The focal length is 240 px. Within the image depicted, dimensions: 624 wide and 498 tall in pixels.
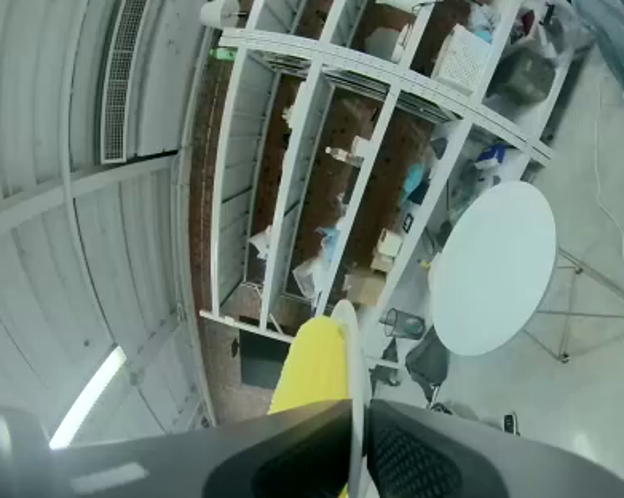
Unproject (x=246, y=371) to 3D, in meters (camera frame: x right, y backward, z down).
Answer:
(-0.802, -2.584, 1.378)

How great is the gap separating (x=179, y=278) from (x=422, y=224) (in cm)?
246.7

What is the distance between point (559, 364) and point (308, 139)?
1.890 metres

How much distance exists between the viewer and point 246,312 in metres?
2.751

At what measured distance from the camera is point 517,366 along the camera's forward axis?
785 mm

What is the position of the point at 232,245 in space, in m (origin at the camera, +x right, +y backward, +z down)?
(-0.658, -2.011, -0.040)

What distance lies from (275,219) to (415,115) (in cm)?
125.5

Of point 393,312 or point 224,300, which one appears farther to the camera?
point 224,300

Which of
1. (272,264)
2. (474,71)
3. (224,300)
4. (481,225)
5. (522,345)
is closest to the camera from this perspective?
(481,225)

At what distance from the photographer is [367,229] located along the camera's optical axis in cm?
203.7

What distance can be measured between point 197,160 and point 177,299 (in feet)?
5.194

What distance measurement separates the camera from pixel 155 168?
1.893 m

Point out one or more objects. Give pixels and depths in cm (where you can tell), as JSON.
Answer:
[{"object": "plate", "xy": [350, 356]}, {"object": "table", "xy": [493, 270], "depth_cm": 47.8}, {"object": "corn", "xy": [307, 364]}]

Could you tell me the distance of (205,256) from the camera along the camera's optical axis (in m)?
2.539

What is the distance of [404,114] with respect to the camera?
159.9cm

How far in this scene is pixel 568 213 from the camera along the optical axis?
770 millimetres

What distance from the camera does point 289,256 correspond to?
7.431 feet

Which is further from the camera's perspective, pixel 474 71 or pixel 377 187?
pixel 377 187
